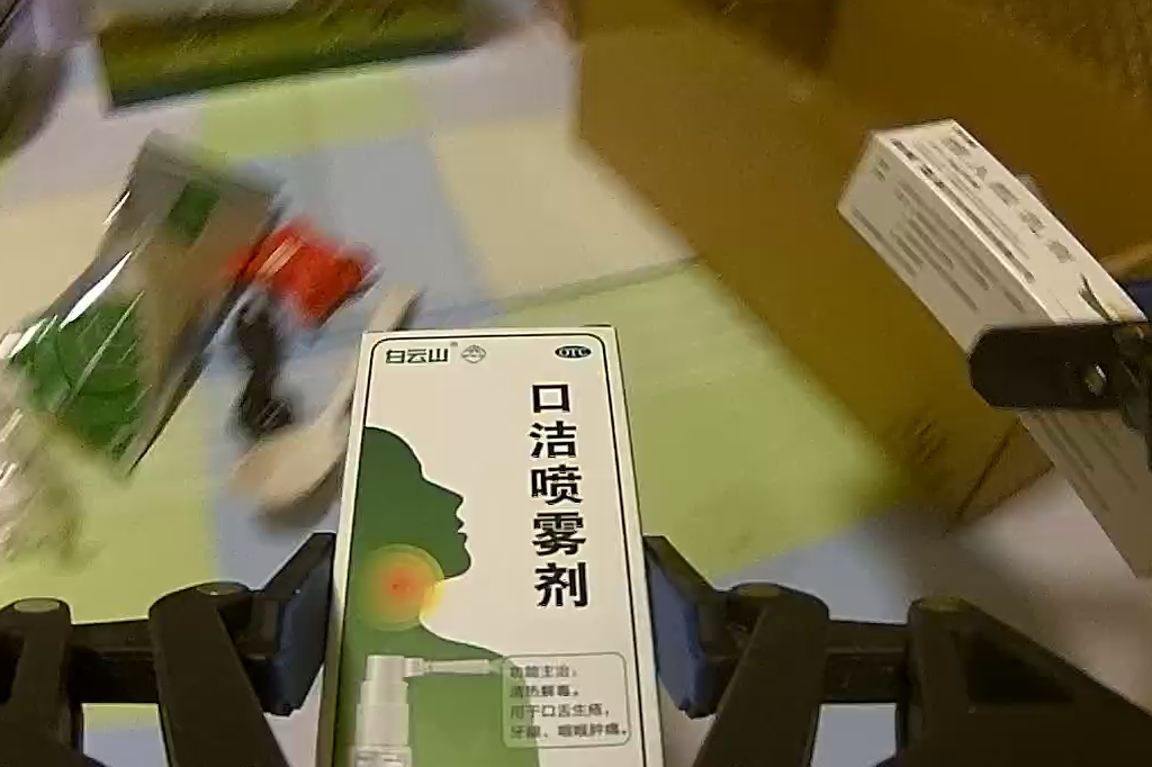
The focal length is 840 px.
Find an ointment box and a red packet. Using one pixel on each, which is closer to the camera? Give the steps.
Ointment box: at (992, 287), depth ≈ 16.9 cm
Red packet: at (306, 270), depth ≈ 39.3 cm
Compare the depths: 16.9 < 39.3
Closer: ointment box
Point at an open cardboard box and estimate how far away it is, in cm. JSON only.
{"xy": [745, 141], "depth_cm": 35.9}
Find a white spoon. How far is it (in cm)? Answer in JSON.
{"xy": [306, 456], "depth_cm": 32.7}
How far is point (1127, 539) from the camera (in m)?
0.141
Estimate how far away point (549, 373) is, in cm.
16.7
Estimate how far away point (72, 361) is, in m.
0.324
